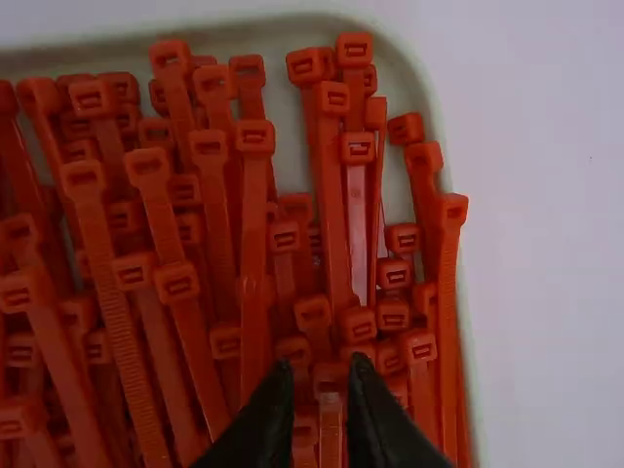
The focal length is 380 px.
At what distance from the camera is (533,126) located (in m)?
0.12

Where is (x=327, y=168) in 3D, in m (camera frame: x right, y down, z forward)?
(0.002, -0.019, 0.103)

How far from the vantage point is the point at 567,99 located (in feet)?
0.41

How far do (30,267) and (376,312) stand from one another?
88mm

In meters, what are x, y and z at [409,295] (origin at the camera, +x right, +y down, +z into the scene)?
(0.026, 0.017, 0.112)

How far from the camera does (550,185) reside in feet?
0.42

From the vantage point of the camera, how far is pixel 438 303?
108 mm

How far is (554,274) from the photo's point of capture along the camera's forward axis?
5.13 inches

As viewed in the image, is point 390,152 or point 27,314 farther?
point 390,152

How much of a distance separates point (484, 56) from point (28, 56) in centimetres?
12.8

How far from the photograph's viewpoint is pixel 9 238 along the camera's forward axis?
0.09 m

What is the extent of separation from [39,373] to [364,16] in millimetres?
125

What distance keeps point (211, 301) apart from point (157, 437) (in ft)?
0.12

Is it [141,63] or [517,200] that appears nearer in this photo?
[141,63]

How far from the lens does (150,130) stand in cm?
9.8

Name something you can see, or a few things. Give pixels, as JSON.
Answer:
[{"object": "single red tie", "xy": [331, 413]}]

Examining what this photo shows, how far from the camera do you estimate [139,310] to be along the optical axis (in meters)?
0.09
